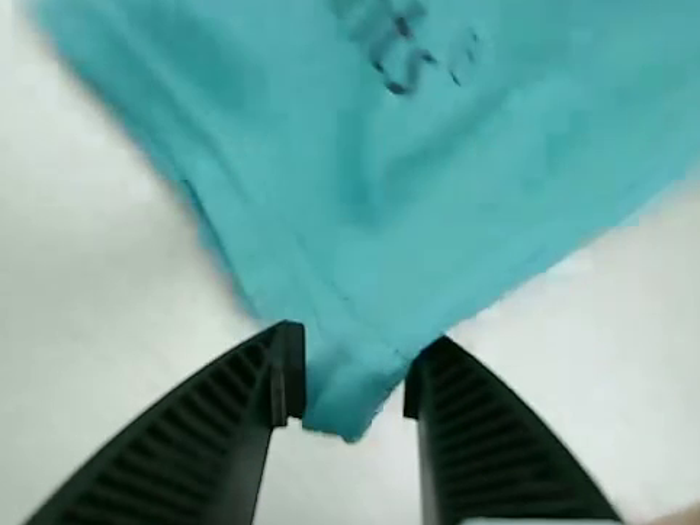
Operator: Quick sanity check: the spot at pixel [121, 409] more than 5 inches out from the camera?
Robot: Yes.
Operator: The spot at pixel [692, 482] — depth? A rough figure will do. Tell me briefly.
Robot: Around 9 inches.
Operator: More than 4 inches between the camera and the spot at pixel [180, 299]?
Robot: Yes.
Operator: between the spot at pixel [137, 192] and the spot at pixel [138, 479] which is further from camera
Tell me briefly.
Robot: The spot at pixel [137, 192] is the more distant one.
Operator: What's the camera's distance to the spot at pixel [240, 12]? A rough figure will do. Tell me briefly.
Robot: About 7 inches from the camera.
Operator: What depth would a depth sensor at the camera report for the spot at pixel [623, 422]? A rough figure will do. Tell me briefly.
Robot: Approximately 9 inches.
